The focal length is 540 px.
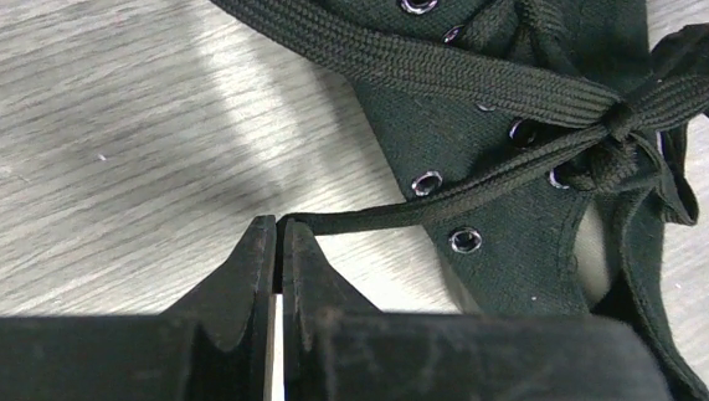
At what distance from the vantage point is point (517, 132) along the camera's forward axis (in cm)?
12.9

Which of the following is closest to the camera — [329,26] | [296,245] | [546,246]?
[329,26]

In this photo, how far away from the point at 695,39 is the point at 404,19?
10.4 centimetres

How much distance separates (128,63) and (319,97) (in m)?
0.051

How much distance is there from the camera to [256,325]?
0.090 m

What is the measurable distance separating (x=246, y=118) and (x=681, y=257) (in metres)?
0.239

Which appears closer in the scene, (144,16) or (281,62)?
(144,16)

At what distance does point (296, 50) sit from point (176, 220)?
0.213 ft

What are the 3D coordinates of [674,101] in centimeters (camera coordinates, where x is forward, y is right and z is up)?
(13.5, 7.5, 2.4)

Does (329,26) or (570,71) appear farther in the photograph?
(570,71)

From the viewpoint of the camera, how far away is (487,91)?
0.365 feet

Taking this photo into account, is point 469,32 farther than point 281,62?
No

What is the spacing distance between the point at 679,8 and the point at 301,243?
167mm

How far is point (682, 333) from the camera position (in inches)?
12.67

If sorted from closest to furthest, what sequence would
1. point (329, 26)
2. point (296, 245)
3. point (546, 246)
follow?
1. point (329, 26)
2. point (296, 245)
3. point (546, 246)

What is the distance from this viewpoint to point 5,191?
0.117 metres

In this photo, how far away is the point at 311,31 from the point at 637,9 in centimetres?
9.1

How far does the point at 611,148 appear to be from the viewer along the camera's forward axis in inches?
5.21

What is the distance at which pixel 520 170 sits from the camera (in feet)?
0.427

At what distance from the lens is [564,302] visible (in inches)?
6.44

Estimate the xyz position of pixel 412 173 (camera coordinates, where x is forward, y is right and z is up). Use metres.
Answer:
(0.128, 0.013, 0.007)

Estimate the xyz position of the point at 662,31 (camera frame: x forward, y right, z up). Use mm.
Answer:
(200, 108, 60)

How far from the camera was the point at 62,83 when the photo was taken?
0.113 meters
